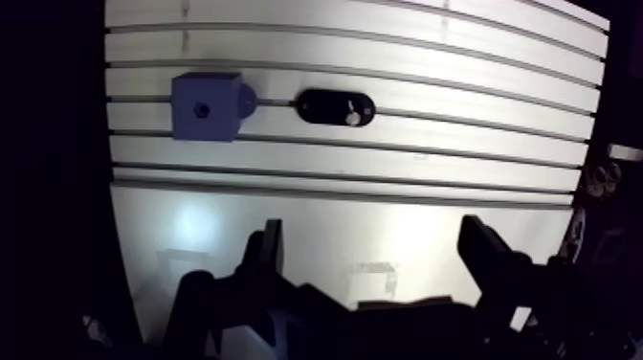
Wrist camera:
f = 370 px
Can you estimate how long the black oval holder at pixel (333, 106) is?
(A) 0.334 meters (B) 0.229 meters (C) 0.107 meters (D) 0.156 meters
C
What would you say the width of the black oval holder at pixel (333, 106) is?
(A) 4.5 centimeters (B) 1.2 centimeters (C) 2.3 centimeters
A
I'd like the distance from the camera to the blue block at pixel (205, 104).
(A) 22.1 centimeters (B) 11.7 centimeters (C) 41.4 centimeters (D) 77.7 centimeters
C
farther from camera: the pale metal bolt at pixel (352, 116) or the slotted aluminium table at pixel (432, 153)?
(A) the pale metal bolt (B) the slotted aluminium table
B
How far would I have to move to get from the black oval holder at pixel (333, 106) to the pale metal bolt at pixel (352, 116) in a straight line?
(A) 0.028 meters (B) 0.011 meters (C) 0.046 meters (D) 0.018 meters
C
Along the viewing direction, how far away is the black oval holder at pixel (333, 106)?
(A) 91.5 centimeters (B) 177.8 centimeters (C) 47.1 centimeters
C
